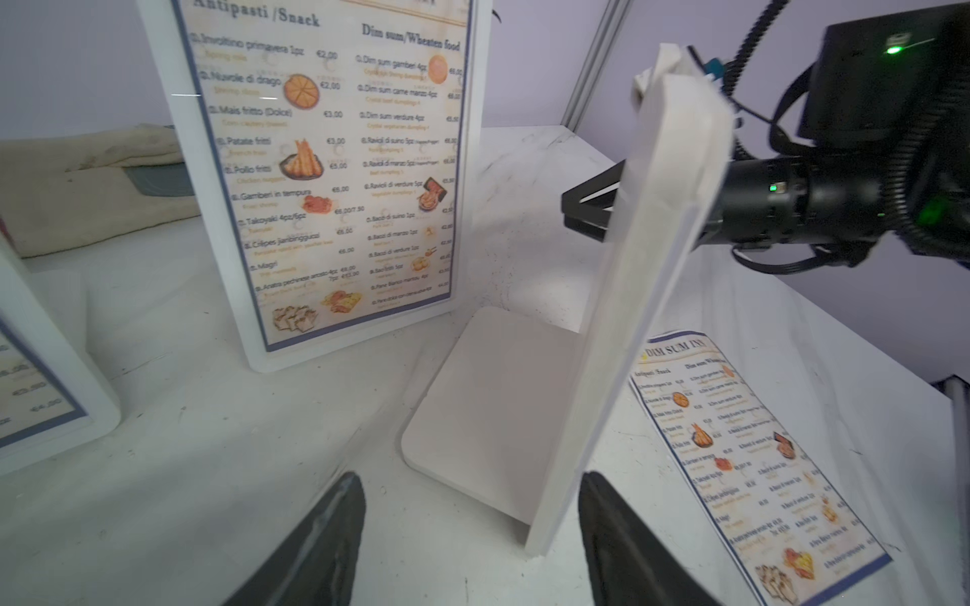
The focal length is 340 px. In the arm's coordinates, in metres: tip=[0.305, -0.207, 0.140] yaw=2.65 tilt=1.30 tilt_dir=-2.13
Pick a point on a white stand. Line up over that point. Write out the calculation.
White stand: at (500, 386)
Where the gripper would land: (417, 583)
Error right in the picture ≈ 0.050 m
Error up in the picture ≈ 0.117 m
Picture right, in the arm's axes = (cos(yaw), sin(yaw)) = (cos(2.65), sin(2.65)) = (-0.882, 0.472)
Picture up, in the arm's axes = (-sin(yaw), cos(yaw)) = (-0.472, -0.882)
Move = error right · picture right + error up · picture up = 0.050 · (-0.882, 0.472) + 0.117 · (-0.472, -0.882) = (-0.099, -0.080) m
Target = tip + move = (0.305, -0.207) + (-0.099, -0.080) = (0.206, -0.287) m
Length of the move = √((-0.099)² + (-0.080)²) = 0.127 m
Lined up before moving (within 0.02 m)? 0.127 ≥ 0.02, so no
